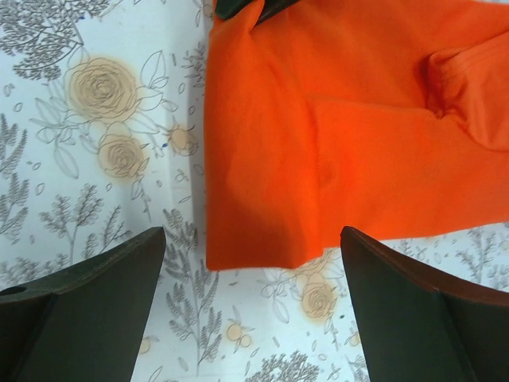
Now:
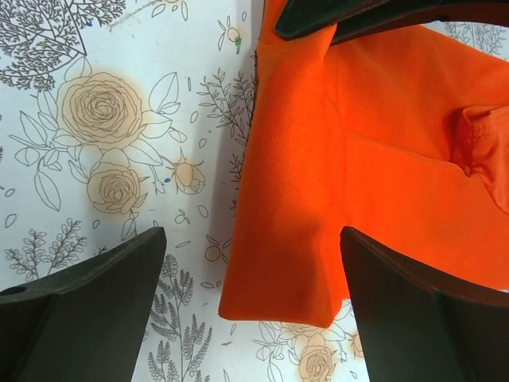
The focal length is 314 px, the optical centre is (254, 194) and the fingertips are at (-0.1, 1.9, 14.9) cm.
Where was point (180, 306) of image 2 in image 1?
[188, 253]
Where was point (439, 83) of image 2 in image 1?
[403, 32]
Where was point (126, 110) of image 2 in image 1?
[122, 88]
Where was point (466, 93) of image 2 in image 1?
[434, 39]
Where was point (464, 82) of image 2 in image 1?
[429, 28]
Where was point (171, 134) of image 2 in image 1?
[163, 105]
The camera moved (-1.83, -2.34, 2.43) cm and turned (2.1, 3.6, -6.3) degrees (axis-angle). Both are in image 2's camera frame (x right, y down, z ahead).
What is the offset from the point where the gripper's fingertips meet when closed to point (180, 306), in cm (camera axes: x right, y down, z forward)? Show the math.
Match in image 1: (188, 253)
Lens distortion: small
Corrected for the turn = (188, 253) rotated by (-2.1, -3.6, 6.3) degrees = (160, 257)
Parallax in y = 257 - 306 = -49 px
Pixels from centre = 257 - 194 = 63 px
Depth = (focal length × move down - pixels from centre × move ahead) / parallax = (314 × (-2.34) - 63 × 2.43) / (-49) = (-734.76 - 153.09) / (-49) = -887.85 / (-49) = 18.1 cm
Right of the camera = (x - centre x) × depth / focal length = (180 - 254) × 18.1 / 314 = -4.3 cm
Down from the camera = (y - centre y) × depth / focal length = (306 - 194) × 18.1 / 314 = 6.5 cm
Offset = (right, down, depth) - fingertips = (-4.3, 6.5, 18.1) - (-0.1, 1.9, 14.9) = (-4.2, 4.6, 3.2) cm
Between the fingers? no
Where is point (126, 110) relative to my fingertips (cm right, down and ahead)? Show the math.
Match in image 1: (122, 88)
Lens distortion: small
Corrected for the turn = (122, 88) rotated by (-2.1, -3.6, 6.3) degrees = (112, 83)
Parallax in y = 83 - 110 = -27 px
Pixels from centre = 83 - 194 = -111 px
Depth = (focal length × move down - pixels from centre × move ahead) / parallax = (314 × (-2.34) - (-111) × 2.43) / (-27) = (-734.76 - (-269.73)) / (-27) = -465.03 / (-27) = 17.2 cm
Right of the camera = (x - centre x) × depth / focal length = (126 - 254) × 17.2 / 314 = -7.0 cm
Down from the camera = (y - centre y) × depth / focal length = (110 - 194) × 17.2 / 314 = -4.6 cm
Offset = (right, down, depth) - fingertips = (-7.0, -4.6, 17.2) - (-0.1, 1.9, 14.9) = (-6.9, -6.5, 2.3) cm
Between the fingers? no
